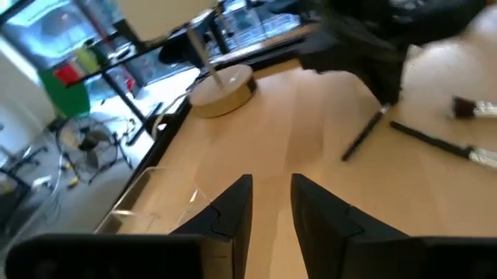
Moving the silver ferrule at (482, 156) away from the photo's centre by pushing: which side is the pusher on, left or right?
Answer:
left
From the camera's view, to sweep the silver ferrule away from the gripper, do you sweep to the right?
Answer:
yes
